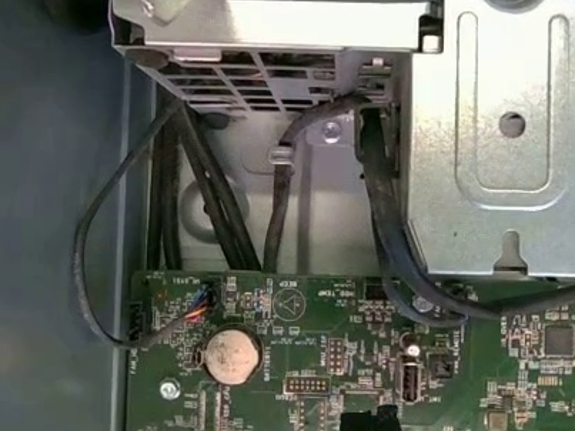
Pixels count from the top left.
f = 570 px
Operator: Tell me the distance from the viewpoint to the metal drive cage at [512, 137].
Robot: 0.130 meters
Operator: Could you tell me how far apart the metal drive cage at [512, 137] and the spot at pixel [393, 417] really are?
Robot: 0.076 meters
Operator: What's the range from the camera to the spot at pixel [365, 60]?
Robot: 0.144 meters
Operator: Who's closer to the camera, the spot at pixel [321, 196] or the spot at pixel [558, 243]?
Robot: the spot at pixel [558, 243]
